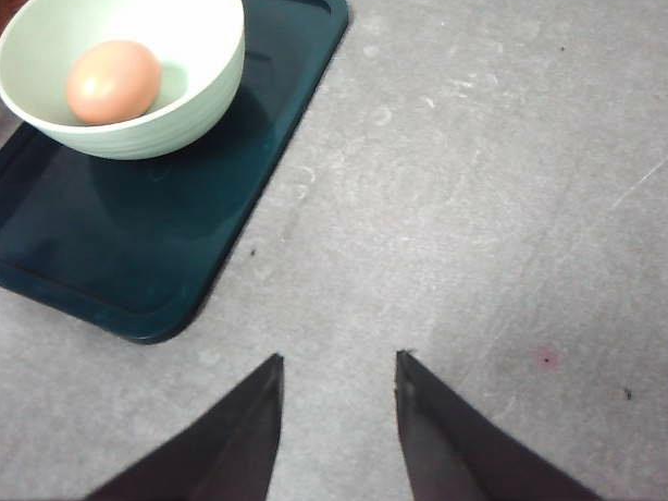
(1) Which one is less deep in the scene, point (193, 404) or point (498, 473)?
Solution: Point (498, 473).
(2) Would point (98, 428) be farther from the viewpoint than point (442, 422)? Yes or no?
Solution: Yes.
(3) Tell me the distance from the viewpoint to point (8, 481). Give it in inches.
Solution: 8.8 inches.
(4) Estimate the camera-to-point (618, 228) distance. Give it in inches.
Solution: 10.2 inches.
